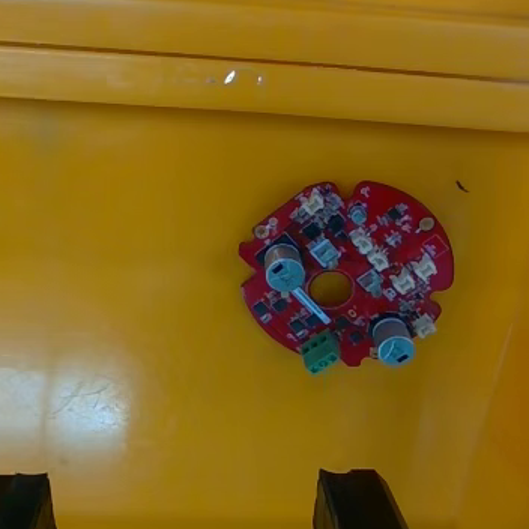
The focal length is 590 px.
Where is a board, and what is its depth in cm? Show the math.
Position in the image: (344, 272)
Opposite edges: (243, 285), (452, 265)
Size in pixels = sqrt((452 - 243)^2 + (285 - 265)^2) = 210 px
Real size: about 9.2 cm
Distance = focal length * real size / size in pixels = 590 * 9.2 / 210 = 25.8 cm
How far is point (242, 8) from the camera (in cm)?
17.3
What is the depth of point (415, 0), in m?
0.234
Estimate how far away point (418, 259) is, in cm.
25.4
